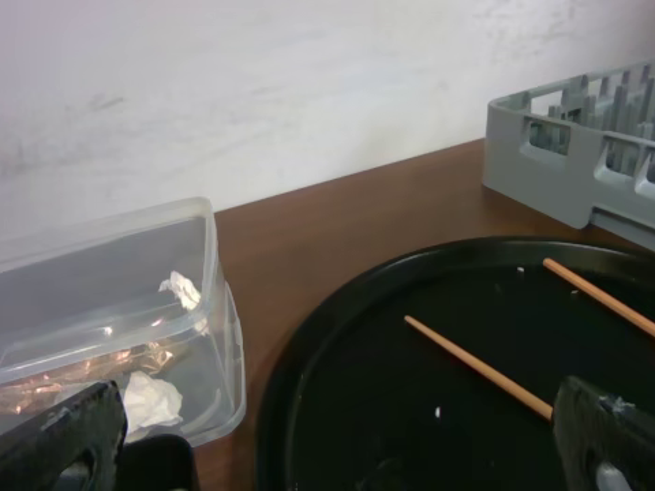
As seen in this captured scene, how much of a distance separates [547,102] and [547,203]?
16.7 centimetres

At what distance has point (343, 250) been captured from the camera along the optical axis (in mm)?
485

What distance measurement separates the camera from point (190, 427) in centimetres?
29.5

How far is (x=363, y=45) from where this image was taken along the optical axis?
593mm

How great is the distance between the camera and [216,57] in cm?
54.2

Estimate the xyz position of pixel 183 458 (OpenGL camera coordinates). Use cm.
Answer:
(-8.0, -11.8, -24.7)

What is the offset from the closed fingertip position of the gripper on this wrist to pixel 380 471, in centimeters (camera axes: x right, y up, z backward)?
(2.9, -10.0, -16.4)

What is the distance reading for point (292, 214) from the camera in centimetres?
58.1

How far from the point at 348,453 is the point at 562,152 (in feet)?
1.20

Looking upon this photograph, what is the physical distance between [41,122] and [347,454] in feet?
1.63

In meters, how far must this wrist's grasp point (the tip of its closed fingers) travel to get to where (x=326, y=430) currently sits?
0.21

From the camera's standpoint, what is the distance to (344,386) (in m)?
0.32

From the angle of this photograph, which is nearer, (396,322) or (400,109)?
(396,322)

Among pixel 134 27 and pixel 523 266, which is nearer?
pixel 523 266

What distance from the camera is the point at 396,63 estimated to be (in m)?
0.62

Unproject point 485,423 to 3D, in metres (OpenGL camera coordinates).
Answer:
(0.099, -0.112, -0.274)

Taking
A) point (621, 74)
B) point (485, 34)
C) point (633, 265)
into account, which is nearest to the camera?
point (633, 265)

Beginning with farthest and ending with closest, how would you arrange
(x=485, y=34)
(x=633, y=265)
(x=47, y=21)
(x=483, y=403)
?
(x=485, y=34) > (x=47, y=21) > (x=633, y=265) > (x=483, y=403)

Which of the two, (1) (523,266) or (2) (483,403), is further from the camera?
(1) (523,266)

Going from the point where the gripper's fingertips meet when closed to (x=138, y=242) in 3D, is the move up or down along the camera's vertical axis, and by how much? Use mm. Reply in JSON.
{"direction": "up", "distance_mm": 37}

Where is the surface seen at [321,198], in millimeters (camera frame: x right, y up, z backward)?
(-8, 64, -609)

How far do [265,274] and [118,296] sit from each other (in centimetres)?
14.1

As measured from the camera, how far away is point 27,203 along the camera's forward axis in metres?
0.55

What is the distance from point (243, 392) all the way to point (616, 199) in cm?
36.5

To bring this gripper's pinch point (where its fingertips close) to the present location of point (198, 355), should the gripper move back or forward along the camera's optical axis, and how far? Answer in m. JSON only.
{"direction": "forward", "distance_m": 0.167}

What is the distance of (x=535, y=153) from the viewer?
18.53 inches

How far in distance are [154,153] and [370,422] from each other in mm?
437
